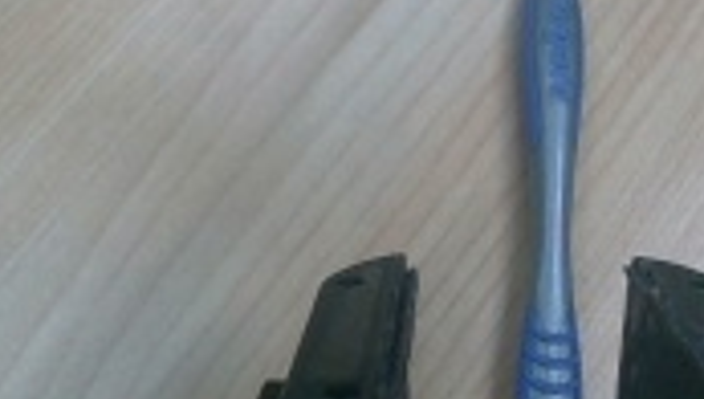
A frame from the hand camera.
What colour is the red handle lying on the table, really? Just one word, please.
Blue
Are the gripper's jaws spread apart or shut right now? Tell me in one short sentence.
The gripper is open.
Distance from camera to pixel 160,254: does it exceed 9.7 cm? Reply YES or NO.
YES
Which has the larger distance to the camera, pixel 38,59 or pixel 531,356?
pixel 38,59
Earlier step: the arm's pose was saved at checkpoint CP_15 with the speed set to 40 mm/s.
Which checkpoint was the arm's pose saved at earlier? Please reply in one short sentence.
The arm's pose was saved at checkpoint CP_15.
What's the camera depth reading for the toothbrush at 551,352, in cm? Number only.
16.5
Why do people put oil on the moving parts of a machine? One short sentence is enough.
Oil reduces friction and wear between the moving parts.
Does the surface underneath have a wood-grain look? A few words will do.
Yes, it has wood grain.
What's the 3D distance pixel 160,360 to the toothbrush at 551,352, in cm? Number only.
7.6
